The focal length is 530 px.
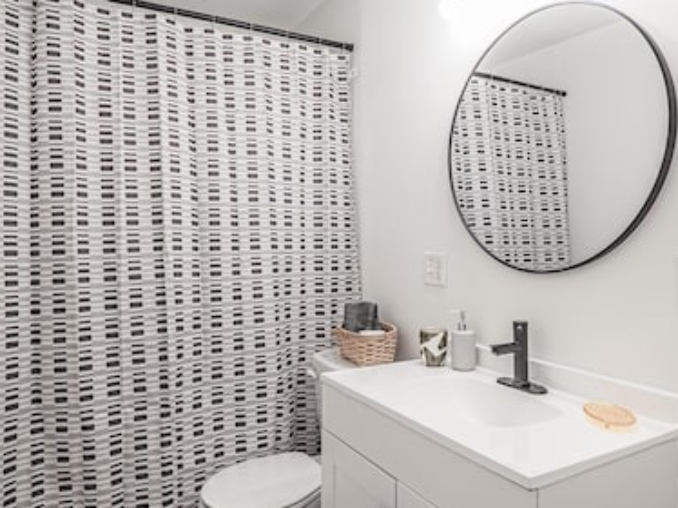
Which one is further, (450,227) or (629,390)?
(450,227)

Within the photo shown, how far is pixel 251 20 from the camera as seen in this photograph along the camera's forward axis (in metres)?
2.92

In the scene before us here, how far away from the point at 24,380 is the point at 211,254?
27.7 inches

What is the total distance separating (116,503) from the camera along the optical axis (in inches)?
77.4

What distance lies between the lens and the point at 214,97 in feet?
6.95

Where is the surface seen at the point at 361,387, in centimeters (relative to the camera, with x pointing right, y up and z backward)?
(7, -37, -146)

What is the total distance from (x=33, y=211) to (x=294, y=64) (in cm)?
111

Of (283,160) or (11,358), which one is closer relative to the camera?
(11,358)

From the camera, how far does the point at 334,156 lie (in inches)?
92.1

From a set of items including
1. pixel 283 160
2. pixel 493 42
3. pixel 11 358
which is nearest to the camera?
pixel 493 42

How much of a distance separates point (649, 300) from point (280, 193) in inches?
58.4

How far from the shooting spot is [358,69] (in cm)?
234

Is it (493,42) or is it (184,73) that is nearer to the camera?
(493,42)

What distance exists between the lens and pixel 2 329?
5.98 feet

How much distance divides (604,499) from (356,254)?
1.55 m

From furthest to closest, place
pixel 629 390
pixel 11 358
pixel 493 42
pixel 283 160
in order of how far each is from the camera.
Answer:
pixel 283 160 > pixel 11 358 > pixel 493 42 > pixel 629 390

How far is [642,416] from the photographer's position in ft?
3.66

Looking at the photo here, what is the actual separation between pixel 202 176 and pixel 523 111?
1.21m

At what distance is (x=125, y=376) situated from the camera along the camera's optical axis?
1.96m

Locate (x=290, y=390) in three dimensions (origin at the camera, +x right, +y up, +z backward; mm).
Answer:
(-184, -567, -2229)

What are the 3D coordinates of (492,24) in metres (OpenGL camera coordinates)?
(0.47, 0.70, -1.56)

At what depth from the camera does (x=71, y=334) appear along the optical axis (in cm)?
190

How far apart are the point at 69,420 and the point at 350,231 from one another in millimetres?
1238
